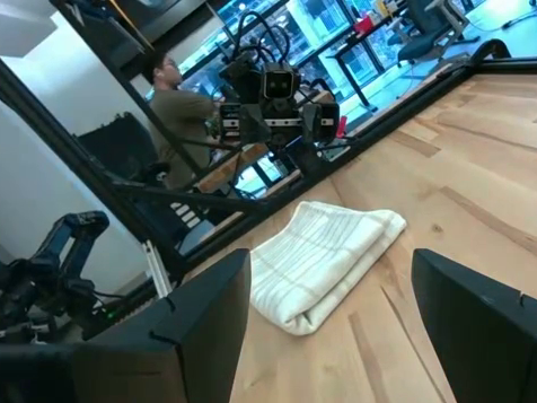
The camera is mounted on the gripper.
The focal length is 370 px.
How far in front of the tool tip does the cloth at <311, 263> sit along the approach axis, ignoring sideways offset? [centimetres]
Still 28.5 centimetres.
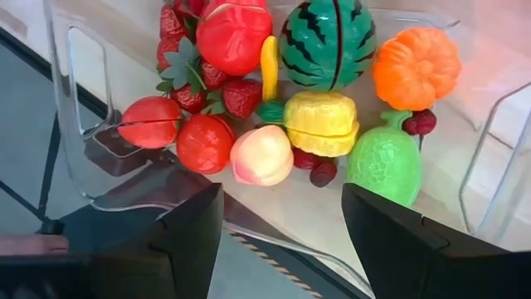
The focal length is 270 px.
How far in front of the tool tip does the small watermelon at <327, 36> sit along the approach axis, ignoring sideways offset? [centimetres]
Still 7.1 centimetres.
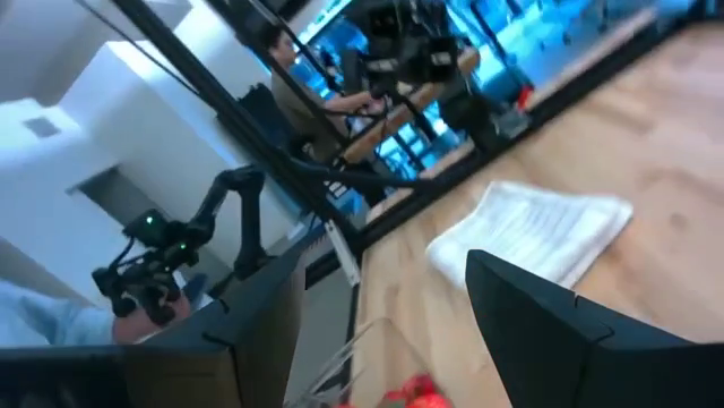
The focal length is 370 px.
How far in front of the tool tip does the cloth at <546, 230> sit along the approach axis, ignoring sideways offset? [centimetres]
Still 30.9 centimetres.
